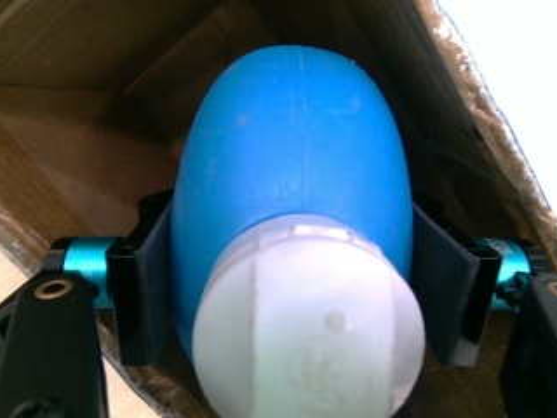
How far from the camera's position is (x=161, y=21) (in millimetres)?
173

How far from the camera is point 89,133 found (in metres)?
0.145

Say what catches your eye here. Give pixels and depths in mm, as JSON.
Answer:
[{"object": "blue bottle", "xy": [293, 183], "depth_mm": 77}]

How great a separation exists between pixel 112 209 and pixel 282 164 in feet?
0.213

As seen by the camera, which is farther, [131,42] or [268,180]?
[131,42]

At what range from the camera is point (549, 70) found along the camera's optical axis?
0.235 meters

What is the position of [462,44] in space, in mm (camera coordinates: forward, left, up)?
(73, -34, 31)

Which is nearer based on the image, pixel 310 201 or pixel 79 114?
pixel 310 201

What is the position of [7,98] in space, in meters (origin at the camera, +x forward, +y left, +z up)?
(0.106, 0.080, 0.033)

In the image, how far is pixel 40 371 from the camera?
50mm

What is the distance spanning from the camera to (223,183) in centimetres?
7.9

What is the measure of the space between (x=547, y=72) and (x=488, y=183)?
0.196m

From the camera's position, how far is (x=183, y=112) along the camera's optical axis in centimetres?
23.8

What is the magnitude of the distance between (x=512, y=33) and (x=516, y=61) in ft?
0.052

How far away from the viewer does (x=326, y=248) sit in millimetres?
61

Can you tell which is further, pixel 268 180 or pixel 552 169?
pixel 552 169

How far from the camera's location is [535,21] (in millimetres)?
228

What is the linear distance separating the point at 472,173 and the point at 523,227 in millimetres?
24
